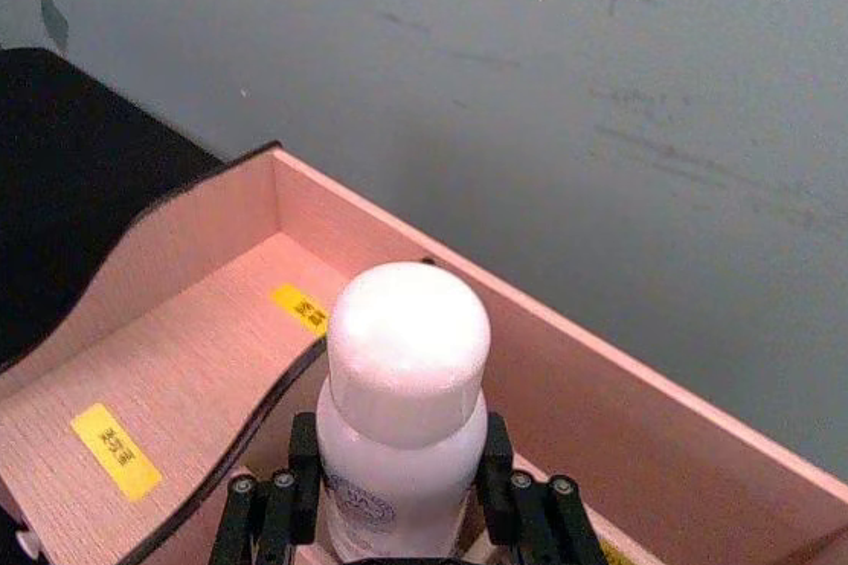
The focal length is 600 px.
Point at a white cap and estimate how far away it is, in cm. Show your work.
Pixel: (409, 326)
Opposite edges: (408, 263), (408, 448)
Size in pixels = 448 - 263 = 185 px
Real size ~ 3.9 cm
Distance from the camera = focal length * real size / size in pixels = 600 * 3.9 / 185 = 12.6 cm
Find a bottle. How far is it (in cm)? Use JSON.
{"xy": [401, 402], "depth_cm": 11.6}
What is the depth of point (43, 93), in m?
0.630
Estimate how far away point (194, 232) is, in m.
0.293
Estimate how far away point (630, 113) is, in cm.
26.5
